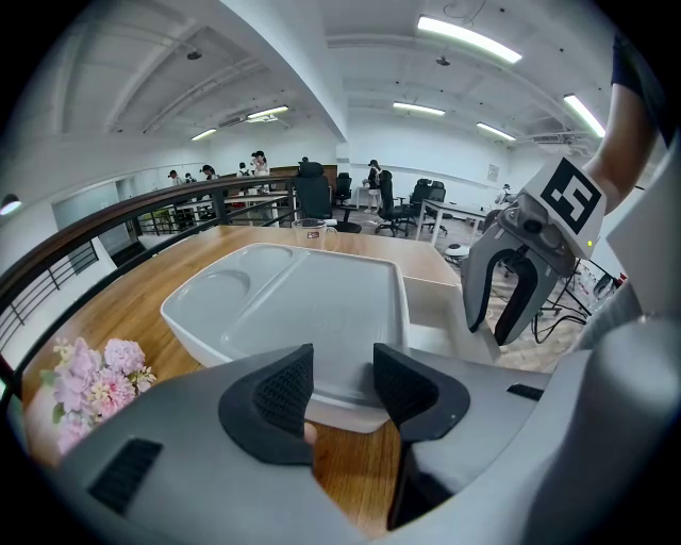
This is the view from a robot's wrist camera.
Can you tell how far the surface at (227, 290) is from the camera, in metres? 0.162 metres
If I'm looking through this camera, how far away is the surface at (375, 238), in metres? 0.589 metres
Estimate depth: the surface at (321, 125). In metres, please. 4.045 metres
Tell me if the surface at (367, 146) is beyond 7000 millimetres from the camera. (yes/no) No
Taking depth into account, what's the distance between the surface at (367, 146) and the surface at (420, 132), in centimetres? 173.8 centimetres
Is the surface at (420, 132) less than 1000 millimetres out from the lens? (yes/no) No
